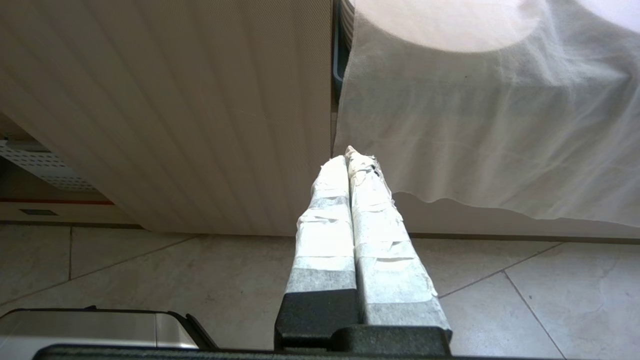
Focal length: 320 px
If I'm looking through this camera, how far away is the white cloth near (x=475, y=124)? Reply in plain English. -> The depth of the white cloth near (x=475, y=124) is 40 cm.
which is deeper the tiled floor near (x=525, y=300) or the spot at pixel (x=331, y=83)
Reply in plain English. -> Given the tiled floor near (x=525, y=300) and the spot at pixel (x=331, y=83), the farther one from the lens is the tiled floor near (x=525, y=300).
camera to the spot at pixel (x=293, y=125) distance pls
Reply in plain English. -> From the lens, the spot at pixel (x=293, y=125) is about 39 cm away.
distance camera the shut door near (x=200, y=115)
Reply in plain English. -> In camera coordinates, the shut door near (x=200, y=115) has a depth of 38 cm.
